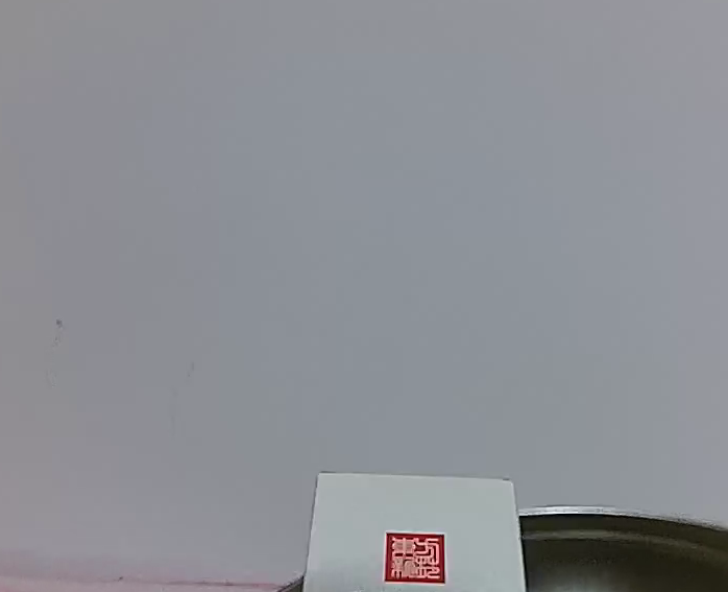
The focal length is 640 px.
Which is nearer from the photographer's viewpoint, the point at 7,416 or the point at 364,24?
the point at 364,24

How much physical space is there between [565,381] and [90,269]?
191 mm

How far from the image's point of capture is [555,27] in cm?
20.0

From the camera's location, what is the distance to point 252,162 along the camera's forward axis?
225mm

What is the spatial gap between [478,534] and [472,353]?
130 mm

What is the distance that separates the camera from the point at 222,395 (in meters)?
0.25

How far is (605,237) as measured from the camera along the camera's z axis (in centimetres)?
21.6

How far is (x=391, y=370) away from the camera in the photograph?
0.24 meters

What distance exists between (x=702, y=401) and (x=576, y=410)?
0.05 metres

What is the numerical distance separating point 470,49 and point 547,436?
0.15 meters

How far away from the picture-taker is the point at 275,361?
0.24 meters

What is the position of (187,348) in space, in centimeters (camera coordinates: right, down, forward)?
(-7.0, 1.8, 24.6)

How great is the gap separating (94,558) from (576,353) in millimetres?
244

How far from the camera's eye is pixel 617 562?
18.3cm

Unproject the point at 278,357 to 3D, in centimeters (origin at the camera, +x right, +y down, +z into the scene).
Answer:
(-3.2, 2.3, 24.3)

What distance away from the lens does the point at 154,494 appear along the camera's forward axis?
0.27m

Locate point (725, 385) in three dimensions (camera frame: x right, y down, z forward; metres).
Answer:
(0.142, 0.028, 0.223)

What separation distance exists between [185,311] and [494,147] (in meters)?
0.13

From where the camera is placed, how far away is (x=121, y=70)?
0.22 meters

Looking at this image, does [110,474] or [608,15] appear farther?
[110,474]
